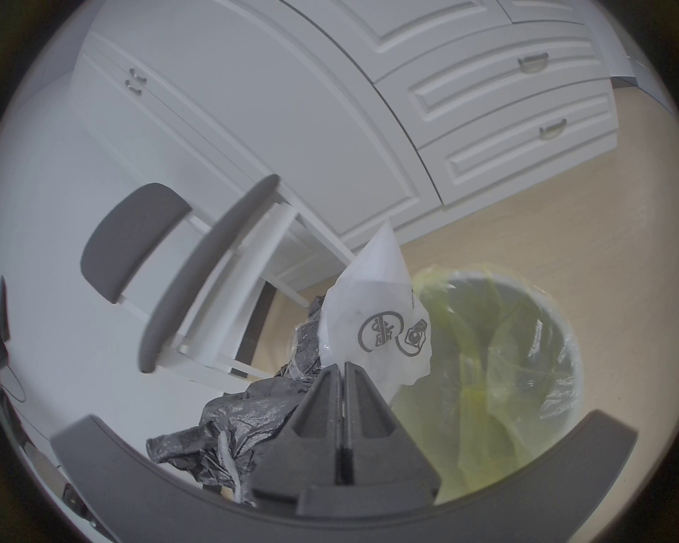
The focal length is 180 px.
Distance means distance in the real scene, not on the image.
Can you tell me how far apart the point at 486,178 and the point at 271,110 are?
1.874 feet

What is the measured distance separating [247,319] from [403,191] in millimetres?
934

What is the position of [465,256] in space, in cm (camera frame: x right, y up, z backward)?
(33.8, 4.0, -43.4)

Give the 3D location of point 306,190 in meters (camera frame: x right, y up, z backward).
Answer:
(-0.094, 0.233, -0.495)

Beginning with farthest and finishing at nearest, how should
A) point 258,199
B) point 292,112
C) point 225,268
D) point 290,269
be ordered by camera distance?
point 290,269, point 292,112, point 258,199, point 225,268

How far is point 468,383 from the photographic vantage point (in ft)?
0.676

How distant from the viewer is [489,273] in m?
0.150

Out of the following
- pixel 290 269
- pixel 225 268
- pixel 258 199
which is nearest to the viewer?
pixel 225 268

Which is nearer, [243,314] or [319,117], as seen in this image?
[319,117]

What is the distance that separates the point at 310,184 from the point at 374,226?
0.233 meters

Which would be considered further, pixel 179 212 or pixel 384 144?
pixel 179 212

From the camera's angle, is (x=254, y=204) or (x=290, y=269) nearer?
(x=254, y=204)

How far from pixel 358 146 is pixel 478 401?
1.761 ft

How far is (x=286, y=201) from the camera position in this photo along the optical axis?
1.146 feet

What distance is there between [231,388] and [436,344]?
0.286 metres

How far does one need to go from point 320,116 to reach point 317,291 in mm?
659

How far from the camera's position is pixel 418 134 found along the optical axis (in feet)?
1.121

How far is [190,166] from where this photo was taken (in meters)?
0.436

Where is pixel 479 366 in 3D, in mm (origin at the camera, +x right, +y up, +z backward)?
(200, -135, -203)

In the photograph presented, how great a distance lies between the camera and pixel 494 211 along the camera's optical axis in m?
0.423

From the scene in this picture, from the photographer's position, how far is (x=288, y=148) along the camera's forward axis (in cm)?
40.4

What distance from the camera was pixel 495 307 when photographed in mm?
152

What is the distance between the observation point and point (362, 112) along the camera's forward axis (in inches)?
12.77
